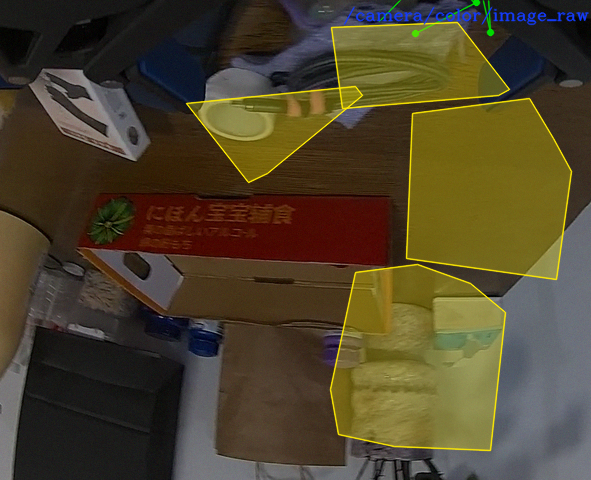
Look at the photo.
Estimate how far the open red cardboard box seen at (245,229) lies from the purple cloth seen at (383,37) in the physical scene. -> approximately 9.9 inches
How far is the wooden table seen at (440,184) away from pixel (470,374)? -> approximately 18.6 inches
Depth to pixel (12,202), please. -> approximately 20.4 inches
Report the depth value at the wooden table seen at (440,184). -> approximately 13.9 inches
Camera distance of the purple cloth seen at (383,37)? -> approximately 6.3 inches
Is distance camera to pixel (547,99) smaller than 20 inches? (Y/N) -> Y
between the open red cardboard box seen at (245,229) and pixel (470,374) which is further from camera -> pixel (470,374)
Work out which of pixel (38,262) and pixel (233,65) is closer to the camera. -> pixel (233,65)
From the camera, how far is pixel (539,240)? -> approximately 16.5 inches
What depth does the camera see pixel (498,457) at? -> approximately 24.1 inches
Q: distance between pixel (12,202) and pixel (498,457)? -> approximately 34.1 inches
